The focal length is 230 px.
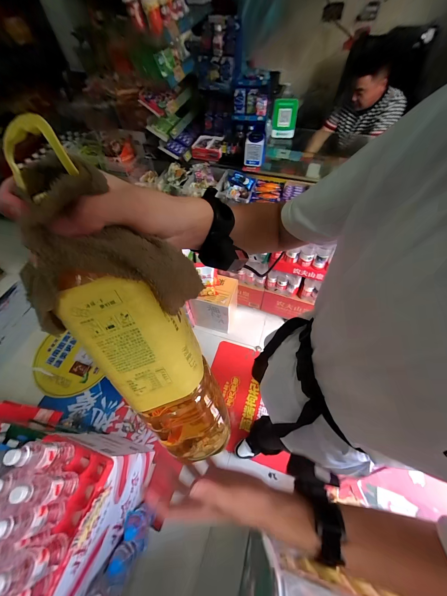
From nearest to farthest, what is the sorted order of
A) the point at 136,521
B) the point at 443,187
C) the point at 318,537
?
the point at 443,187 → the point at 318,537 → the point at 136,521

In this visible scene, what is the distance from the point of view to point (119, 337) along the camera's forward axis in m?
0.17

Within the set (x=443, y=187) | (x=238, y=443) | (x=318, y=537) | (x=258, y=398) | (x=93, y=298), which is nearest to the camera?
(x=93, y=298)

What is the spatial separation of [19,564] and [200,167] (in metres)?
1.41

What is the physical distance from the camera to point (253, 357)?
1.53 m

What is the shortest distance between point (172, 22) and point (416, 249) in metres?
1.24

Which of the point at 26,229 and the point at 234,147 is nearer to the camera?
the point at 26,229

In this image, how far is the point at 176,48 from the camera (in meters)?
0.93

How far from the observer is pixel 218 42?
36.43 inches

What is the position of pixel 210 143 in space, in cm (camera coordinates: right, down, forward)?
(-6.6, -78.2, 114.3)

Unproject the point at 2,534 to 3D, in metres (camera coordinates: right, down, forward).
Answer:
(-0.484, 0.517, 0.493)

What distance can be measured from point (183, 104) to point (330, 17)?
1454 mm

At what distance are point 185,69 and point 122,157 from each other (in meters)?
0.50

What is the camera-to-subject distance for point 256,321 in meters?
1.57

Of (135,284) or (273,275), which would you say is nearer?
(135,284)

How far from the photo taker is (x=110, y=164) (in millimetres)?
1171

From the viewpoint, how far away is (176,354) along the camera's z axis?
0.20 m

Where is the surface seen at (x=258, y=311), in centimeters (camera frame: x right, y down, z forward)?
(24.2, 9.4, 158.0)

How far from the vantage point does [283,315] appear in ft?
4.98

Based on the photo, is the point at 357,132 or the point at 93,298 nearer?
the point at 93,298

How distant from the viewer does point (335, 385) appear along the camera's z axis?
1.075ft

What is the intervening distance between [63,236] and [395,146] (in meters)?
0.28

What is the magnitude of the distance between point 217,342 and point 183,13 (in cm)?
158.7
